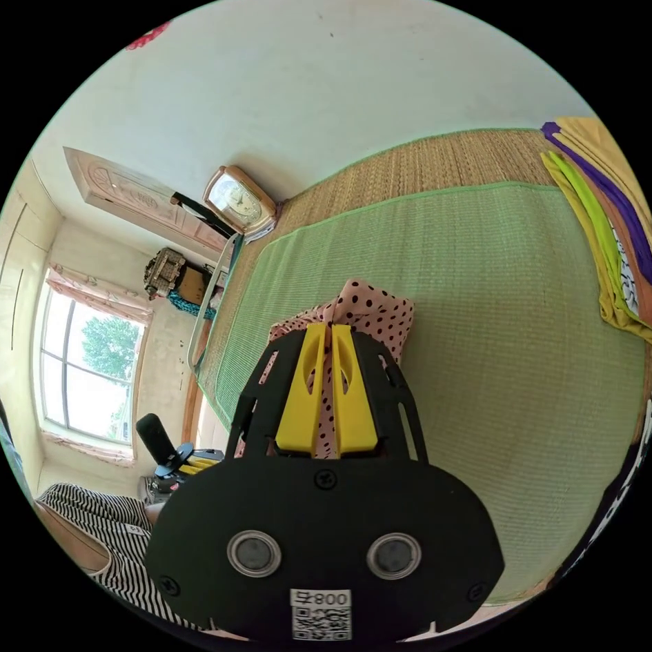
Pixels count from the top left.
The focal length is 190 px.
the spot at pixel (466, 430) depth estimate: 19.3 centimeters.
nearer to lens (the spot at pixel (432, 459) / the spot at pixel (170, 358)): The spot at pixel (432, 459).
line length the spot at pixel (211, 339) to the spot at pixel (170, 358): 227.5 centimeters.
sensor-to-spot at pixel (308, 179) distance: 64.5 centimeters.
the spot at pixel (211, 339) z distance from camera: 93.3 centimeters.
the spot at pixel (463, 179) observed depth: 27.2 centimeters.
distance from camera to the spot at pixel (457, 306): 25.0 centimeters.
